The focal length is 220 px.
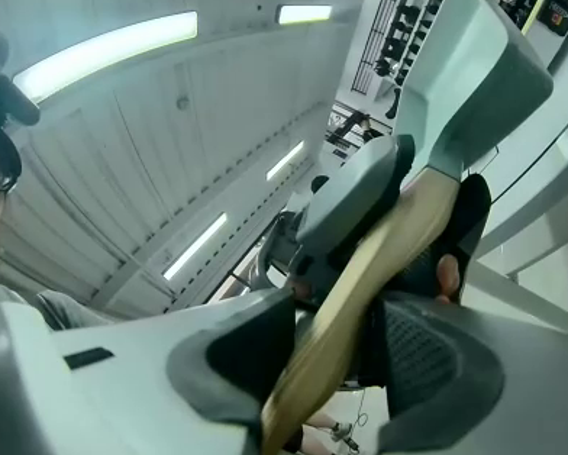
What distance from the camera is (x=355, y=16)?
2.78 metres

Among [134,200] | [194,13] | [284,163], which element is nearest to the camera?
[194,13]

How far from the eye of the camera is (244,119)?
2.79 meters

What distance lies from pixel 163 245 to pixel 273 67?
2660 mm

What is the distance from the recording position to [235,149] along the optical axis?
3.06m

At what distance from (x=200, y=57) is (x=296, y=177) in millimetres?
3201

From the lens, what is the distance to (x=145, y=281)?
293.0 centimetres

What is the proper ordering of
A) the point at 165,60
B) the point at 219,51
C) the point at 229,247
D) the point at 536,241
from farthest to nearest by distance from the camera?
the point at 229,247, the point at 219,51, the point at 165,60, the point at 536,241

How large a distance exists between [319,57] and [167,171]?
10.143 feet

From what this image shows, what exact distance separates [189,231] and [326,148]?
128.25 inches

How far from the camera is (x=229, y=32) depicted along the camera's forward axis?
1633 mm

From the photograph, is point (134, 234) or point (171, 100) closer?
point (171, 100)

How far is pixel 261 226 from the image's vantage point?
4.75m

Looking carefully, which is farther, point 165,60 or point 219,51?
point 219,51

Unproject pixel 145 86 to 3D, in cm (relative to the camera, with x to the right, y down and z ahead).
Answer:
(-117.1, -105.2, 145.9)

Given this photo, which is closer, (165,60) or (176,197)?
(165,60)

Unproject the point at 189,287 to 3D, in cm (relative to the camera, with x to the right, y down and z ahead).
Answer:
(-175.7, 112.6, 409.5)

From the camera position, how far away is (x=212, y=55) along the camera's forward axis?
171.8 centimetres

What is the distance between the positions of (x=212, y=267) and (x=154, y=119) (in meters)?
3.09

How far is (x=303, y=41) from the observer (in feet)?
8.20

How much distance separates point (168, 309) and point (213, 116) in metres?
3.33

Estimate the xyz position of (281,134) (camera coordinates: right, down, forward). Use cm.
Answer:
(-8.3, -167.9, 377.5)

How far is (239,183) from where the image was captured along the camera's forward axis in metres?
3.58
